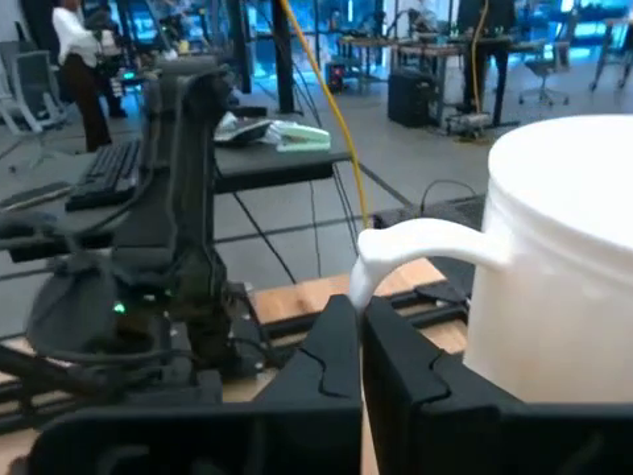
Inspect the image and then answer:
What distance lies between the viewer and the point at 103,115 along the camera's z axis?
3.892 metres

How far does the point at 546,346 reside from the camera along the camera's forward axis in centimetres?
9.4

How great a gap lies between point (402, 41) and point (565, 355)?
5.073m

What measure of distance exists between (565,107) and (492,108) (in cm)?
89.9

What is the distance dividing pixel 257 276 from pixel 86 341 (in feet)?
6.734

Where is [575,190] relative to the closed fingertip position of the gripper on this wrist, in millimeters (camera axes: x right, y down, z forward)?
(65, -33, 16)

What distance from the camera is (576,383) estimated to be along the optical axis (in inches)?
3.55

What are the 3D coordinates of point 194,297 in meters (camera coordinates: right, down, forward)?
(-0.135, 0.067, 0.476)

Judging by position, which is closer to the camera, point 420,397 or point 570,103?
point 420,397

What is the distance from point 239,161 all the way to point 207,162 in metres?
0.411

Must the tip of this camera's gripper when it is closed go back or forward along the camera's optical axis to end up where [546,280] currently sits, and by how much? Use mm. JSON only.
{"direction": "back", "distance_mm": 20}

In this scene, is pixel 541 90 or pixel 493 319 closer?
pixel 493 319

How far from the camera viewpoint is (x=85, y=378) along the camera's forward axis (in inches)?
19.92

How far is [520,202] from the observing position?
0.090 meters

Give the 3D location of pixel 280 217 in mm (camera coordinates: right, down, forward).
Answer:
(-246, -139, 2940)

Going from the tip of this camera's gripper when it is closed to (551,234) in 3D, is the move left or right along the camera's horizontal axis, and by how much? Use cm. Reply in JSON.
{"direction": "right", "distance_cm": 3.5}

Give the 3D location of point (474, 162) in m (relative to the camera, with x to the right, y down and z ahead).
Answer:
(1.266, -0.597, 3.404)

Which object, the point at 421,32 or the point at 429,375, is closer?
the point at 429,375

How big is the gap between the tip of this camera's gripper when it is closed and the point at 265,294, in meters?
0.622

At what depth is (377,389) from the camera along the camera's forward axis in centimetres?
8.3

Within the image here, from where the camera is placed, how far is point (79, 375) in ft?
1.656

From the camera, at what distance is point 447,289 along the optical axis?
0.672m

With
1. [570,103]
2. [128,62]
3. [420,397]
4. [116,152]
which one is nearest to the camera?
[420,397]

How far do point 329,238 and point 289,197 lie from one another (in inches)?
28.29

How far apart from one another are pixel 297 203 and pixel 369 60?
3063 millimetres

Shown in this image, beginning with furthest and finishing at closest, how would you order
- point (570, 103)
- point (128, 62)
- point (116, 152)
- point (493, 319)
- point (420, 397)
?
point (570, 103) → point (128, 62) → point (116, 152) → point (493, 319) → point (420, 397)

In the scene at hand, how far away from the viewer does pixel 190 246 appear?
44.1cm
